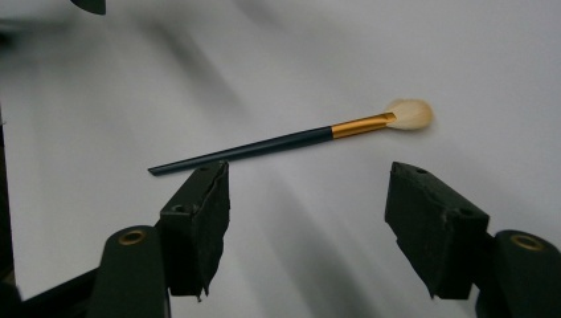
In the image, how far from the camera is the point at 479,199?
13.1 cm

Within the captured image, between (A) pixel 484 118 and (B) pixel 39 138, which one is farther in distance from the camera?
(B) pixel 39 138

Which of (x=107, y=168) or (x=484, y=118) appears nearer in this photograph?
(x=484, y=118)

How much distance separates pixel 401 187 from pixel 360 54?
133 mm

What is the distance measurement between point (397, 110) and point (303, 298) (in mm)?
110

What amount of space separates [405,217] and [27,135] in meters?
0.261

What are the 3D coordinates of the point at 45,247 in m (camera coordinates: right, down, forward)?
(-0.129, 0.049, 0.157)

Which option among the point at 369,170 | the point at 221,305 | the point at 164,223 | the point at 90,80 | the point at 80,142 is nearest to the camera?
the point at 164,223

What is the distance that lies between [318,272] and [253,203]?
4.7cm

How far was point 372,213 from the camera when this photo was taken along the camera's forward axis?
0.136 m

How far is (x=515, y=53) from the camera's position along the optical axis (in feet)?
0.569

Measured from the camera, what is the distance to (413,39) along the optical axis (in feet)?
0.636

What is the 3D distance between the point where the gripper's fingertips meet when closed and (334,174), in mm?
42

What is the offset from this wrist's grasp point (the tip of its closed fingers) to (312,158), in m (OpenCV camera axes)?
(0.009, -0.007, 0.045)

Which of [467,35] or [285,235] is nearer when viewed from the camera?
[285,235]

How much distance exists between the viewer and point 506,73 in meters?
0.167

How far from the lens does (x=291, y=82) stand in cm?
19.1

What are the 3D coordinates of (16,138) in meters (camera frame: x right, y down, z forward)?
(-0.196, -0.015, 0.212)

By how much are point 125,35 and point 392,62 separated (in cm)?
23.5

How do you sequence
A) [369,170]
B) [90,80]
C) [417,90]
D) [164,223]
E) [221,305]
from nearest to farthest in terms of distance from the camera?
[164,223]
[221,305]
[369,170]
[417,90]
[90,80]

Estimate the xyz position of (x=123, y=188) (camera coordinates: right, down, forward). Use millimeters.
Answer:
(-92, 18, 169)

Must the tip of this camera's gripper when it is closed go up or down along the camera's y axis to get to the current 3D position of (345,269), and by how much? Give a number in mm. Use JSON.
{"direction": "down", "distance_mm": 42}

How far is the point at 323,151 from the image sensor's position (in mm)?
159

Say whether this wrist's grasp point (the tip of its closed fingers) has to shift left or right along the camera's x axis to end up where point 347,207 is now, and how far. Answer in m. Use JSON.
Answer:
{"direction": "right", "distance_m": 0.024}

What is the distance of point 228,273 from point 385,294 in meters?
0.069

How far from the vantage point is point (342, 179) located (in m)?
0.148

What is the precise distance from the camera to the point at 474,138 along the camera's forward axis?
0.485ft
